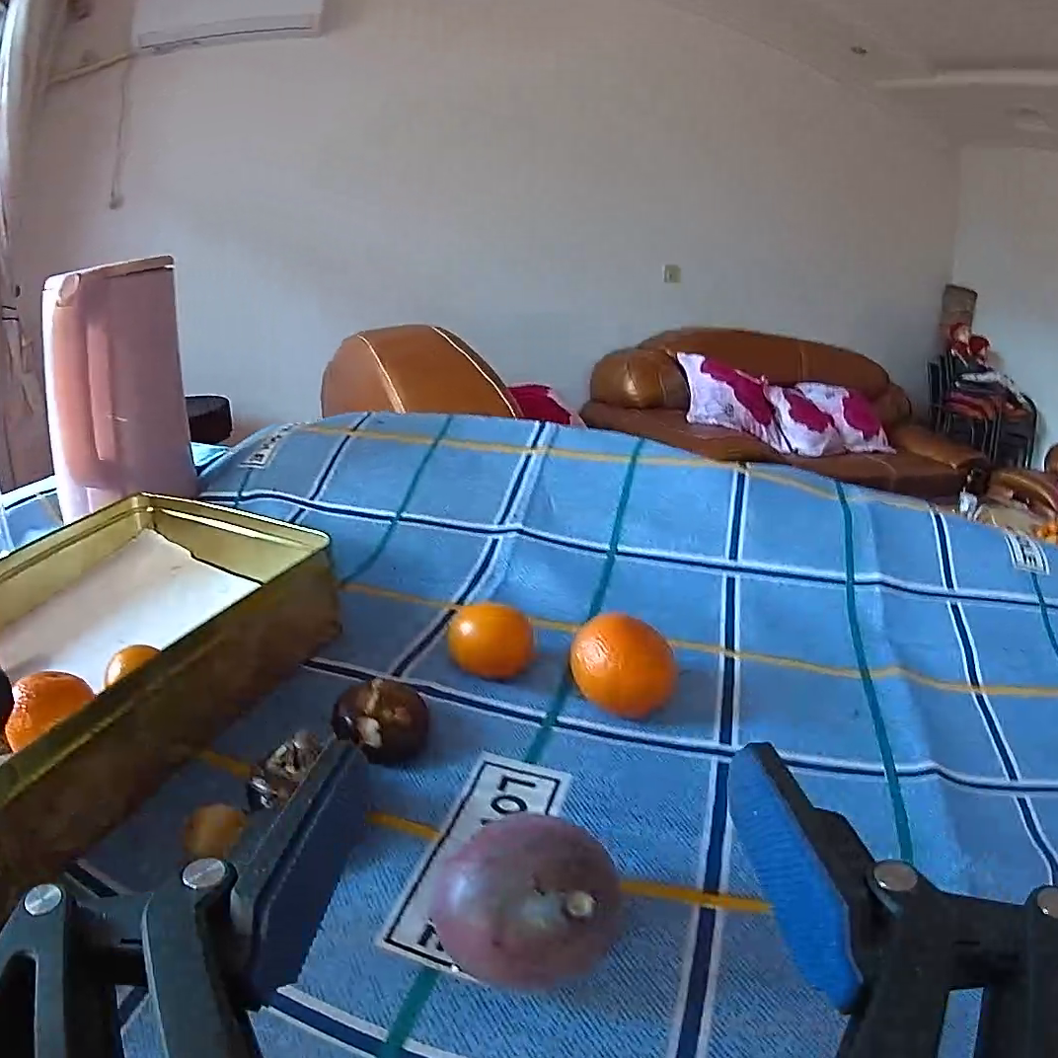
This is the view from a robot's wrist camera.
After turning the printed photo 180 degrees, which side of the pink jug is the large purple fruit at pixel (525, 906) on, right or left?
left
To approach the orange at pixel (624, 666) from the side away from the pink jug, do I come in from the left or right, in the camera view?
right
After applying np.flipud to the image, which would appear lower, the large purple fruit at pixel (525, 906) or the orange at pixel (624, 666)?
the orange
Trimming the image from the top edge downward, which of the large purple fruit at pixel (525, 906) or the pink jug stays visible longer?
the large purple fruit
